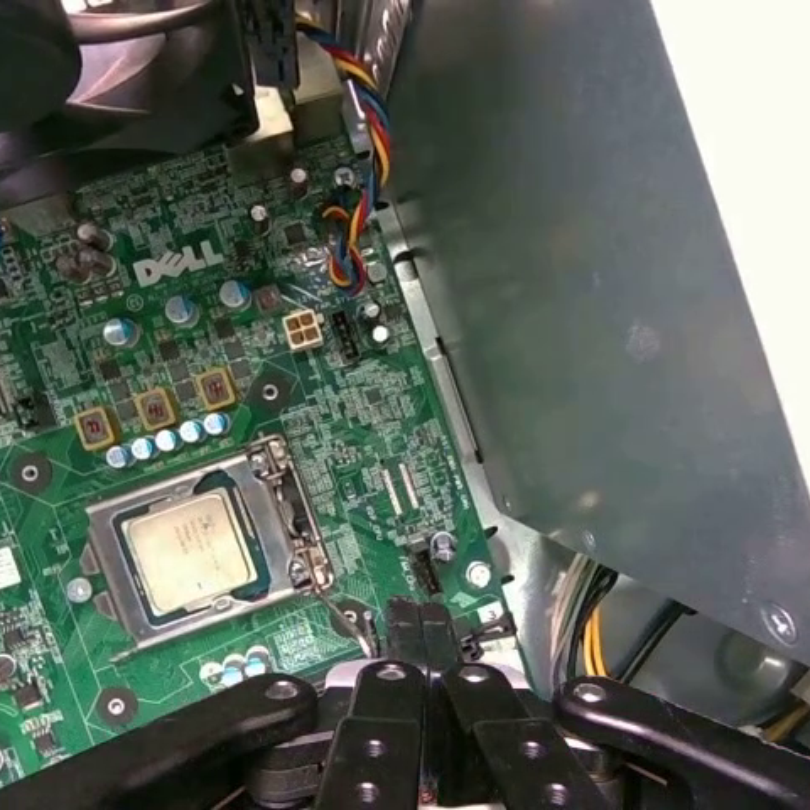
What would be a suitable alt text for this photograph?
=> A black robotic gripper is positioned over a green circuit board inside an open computer.
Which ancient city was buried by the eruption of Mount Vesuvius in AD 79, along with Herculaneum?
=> Pompeii
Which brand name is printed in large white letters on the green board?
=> DELL
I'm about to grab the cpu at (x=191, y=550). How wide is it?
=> 33 millimeters.
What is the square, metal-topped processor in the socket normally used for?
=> It carries out the instructions and calculations that run a computer's programs.
